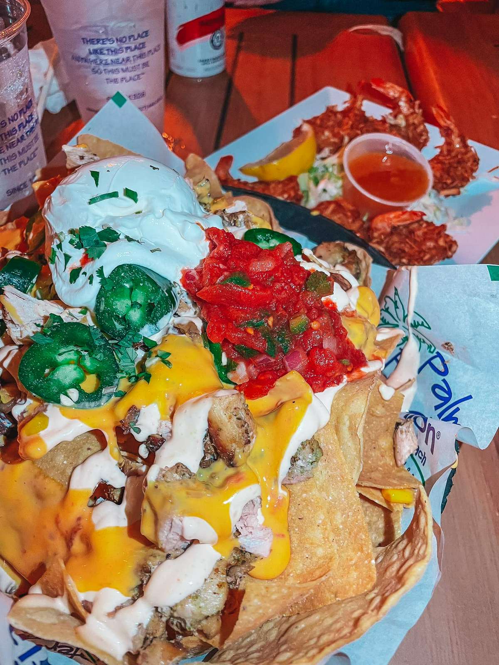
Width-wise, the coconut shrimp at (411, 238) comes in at 3.4 cm.
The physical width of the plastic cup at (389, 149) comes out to 5.9 cm.
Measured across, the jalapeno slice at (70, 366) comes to 2.9 cm.
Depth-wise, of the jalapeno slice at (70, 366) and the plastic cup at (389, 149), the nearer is the jalapeno slice.
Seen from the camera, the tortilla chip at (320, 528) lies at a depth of 32.2 cm.
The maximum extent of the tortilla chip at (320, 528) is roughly 9.4 cm.
